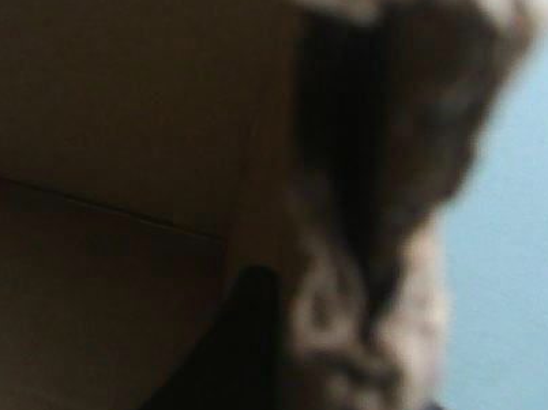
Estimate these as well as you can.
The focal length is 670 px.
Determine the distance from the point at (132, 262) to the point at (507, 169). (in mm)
roughly 169 millimetres
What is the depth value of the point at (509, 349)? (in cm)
roughly 25.9 centimetres
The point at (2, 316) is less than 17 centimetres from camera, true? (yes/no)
no
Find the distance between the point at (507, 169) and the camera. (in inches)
roughly 11.8 inches
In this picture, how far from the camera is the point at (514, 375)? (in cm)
roughly 25.4 centimetres
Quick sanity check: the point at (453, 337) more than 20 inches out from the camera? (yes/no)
no
